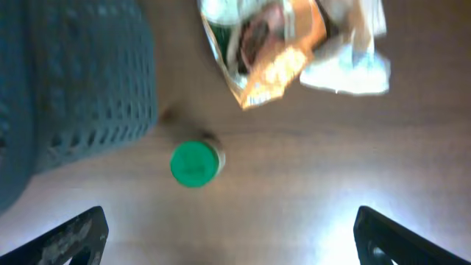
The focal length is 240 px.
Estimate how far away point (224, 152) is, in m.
0.41
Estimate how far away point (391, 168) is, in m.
0.37
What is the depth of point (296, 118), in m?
0.39
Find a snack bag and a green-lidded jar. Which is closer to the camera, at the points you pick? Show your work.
Snack bag: pixel (266, 33), depth ≈ 23.7 cm
Green-lidded jar: pixel (199, 157), depth ≈ 32.8 cm
Depths: 23.7 < 32.8
Answer: snack bag
